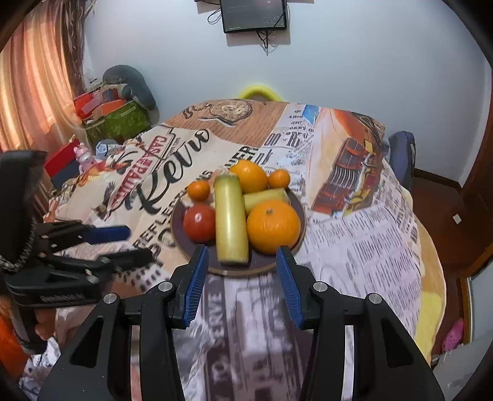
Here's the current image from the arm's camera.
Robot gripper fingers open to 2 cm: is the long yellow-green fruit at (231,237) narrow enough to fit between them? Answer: Nope
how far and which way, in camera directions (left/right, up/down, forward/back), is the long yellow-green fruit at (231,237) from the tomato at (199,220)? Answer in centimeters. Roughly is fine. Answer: Right: 4 cm; down: 2 cm; back: 2 cm
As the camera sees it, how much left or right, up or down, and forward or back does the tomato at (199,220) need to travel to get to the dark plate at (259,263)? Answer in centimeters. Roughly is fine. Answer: Right: 7 cm; down: 5 cm; back: 1 cm
